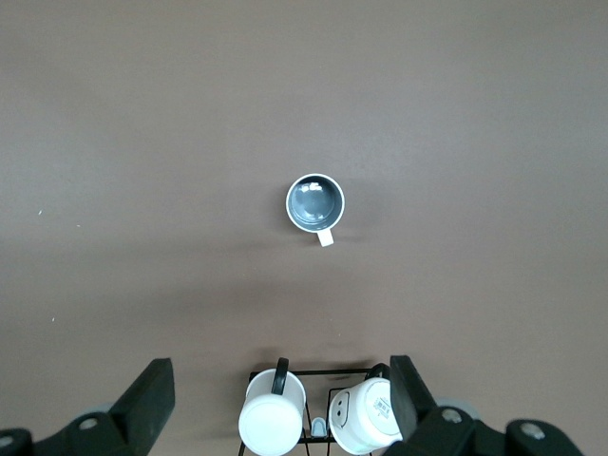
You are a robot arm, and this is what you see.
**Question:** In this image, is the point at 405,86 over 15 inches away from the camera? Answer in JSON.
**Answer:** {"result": true}

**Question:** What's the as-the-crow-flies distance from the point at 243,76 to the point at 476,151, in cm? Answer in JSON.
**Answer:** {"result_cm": 39.6}

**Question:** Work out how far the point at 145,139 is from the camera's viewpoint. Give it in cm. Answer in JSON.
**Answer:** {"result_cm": 59.5}

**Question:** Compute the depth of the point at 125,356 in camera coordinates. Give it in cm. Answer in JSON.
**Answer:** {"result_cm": 63.8}

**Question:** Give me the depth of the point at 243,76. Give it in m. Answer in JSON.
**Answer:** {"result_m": 0.584}

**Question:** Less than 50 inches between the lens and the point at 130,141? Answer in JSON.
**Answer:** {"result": true}

